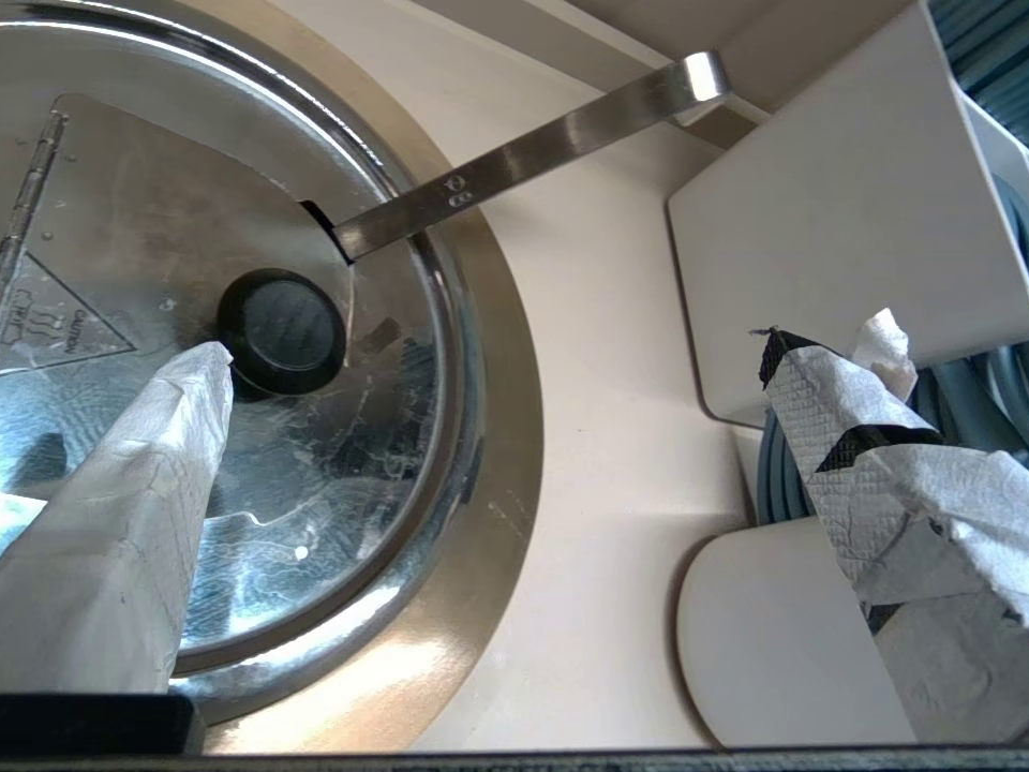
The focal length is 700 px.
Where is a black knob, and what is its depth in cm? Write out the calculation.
Position in the image: (282, 329)
Edge pixels: (254, 270), (307, 394)
Size in the image = √((307 - 254)² + (394 - 270)²) = 135 px
Actual size ≈ 4.2 cm
Depth = focal length · actual size / size in the image = 700 · 4.2 / 135 = 21.8 cm
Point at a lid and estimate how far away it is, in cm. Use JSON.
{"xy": [113, 203], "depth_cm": 21.0}
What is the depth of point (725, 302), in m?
0.34
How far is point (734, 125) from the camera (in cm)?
43.3
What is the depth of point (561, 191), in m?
0.34
